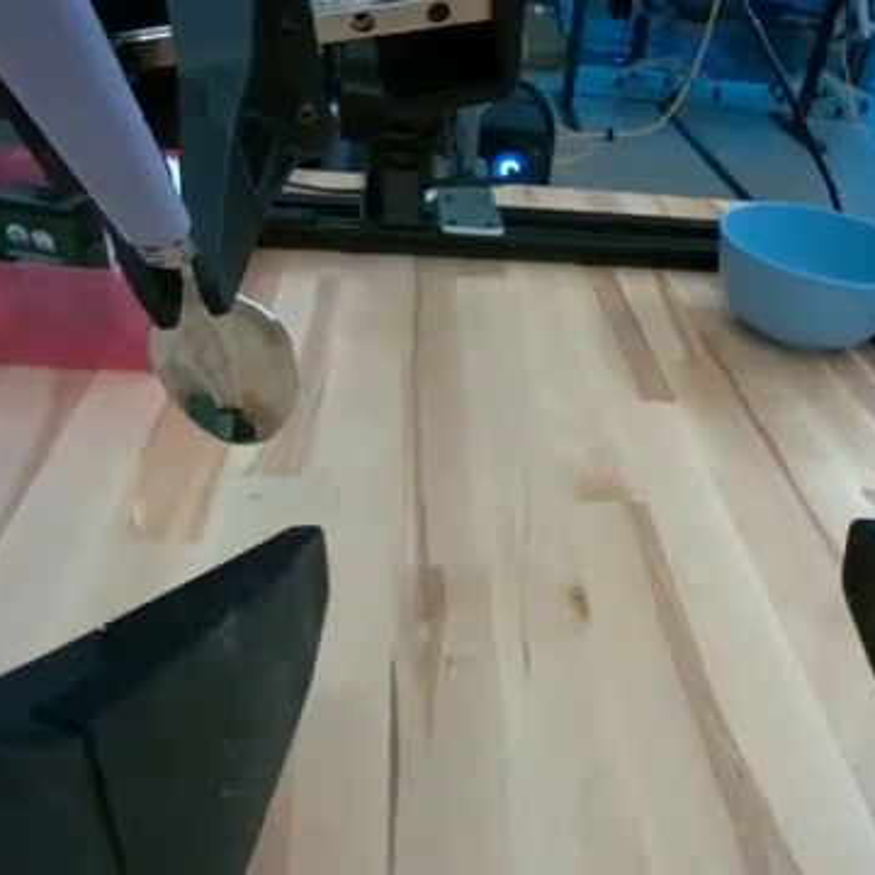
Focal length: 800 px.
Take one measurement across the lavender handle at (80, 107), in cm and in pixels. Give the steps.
Real size ≈ 1.5 cm
Endpoints: (46, 134), (123, 75)
Size in the image = √((123 − 46)² + (134 − 75)²) = 97 px
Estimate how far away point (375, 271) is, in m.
0.61
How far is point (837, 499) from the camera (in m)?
0.44
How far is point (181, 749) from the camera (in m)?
0.07
